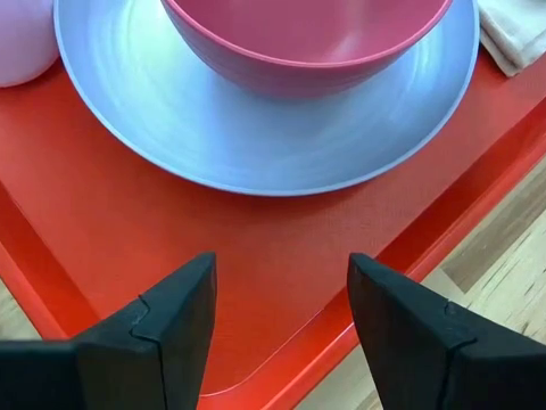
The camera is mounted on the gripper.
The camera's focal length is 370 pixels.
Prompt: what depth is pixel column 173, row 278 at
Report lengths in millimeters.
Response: roughly 85 mm

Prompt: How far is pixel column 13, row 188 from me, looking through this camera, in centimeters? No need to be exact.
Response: roughly 21 cm

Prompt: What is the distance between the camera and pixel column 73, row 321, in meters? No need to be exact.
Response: roughly 0.18 m

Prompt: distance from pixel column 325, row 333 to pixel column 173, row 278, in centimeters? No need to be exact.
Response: roughly 13 cm

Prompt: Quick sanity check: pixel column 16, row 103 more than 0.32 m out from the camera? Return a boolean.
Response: false

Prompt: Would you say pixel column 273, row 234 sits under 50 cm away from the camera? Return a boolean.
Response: true

